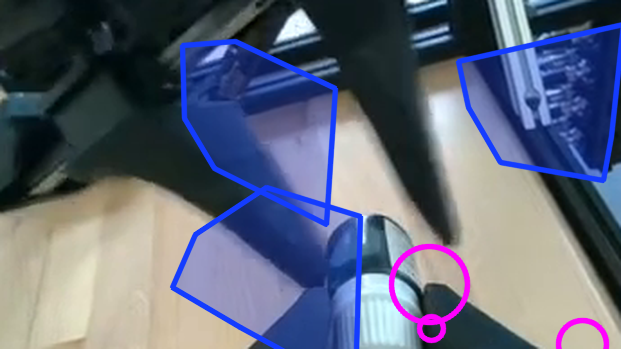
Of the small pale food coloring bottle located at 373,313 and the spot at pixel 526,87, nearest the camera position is the small pale food coloring bottle located at 373,313.
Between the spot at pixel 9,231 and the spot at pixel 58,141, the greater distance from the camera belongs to the spot at pixel 9,231.
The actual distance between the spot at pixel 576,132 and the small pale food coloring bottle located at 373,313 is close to 0.539 meters.
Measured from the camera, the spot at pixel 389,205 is 0.417 meters away.
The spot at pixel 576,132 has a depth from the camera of 0.570 meters.
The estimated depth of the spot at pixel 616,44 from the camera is 0.512 meters.
